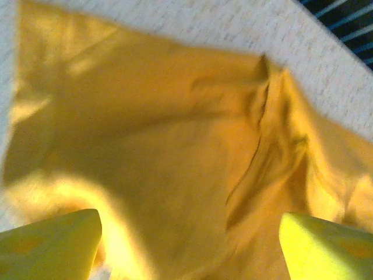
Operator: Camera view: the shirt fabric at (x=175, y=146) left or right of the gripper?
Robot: Left.
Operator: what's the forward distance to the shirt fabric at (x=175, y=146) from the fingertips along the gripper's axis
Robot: About 68 mm.
